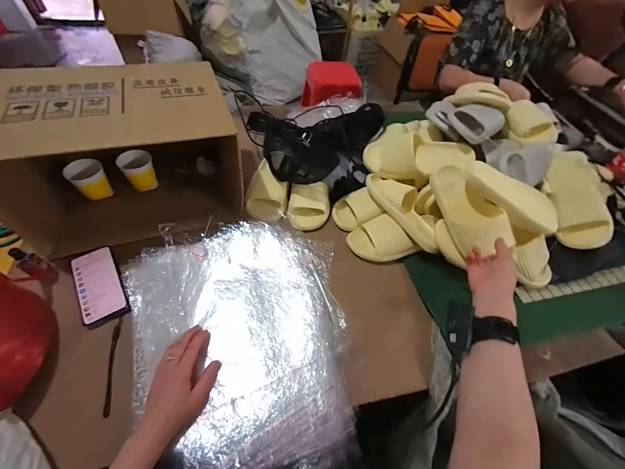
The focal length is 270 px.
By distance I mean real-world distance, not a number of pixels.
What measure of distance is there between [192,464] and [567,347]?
2.433 feet

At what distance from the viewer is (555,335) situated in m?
0.585

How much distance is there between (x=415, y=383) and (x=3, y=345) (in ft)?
2.233

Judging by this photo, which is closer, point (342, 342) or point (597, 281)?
point (342, 342)

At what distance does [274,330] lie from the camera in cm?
52.5

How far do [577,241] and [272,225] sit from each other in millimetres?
722

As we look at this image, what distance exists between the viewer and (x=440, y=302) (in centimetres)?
60.3

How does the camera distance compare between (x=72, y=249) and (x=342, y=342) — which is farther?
(x=72, y=249)

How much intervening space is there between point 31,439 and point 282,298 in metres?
0.413

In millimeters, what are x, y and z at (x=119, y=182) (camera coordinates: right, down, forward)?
(-463, -125, 659)

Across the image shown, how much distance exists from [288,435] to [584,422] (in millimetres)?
612

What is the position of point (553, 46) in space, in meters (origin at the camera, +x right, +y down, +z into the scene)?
(1.103, -0.862, 1.257)

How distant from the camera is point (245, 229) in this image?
0.633 m

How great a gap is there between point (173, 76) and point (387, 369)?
0.771 metres

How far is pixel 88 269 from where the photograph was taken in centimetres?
55.7

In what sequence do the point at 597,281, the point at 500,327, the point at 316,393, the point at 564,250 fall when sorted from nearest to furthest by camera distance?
1. the point at 500,327
2. the point at 316,393
3. the point at 564,250
4. the point at 597,281

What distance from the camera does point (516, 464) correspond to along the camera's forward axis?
314 millimetres

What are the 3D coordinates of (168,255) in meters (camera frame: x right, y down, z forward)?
(-0.299, 0.044, 0.568)

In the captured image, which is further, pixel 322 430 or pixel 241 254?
pixel 241 254

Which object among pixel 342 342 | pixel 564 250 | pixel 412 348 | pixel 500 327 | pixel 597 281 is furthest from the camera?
pixel 597 281

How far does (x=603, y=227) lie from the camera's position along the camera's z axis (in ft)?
2.080

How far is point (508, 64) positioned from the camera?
3.998 feet

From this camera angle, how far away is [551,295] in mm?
682
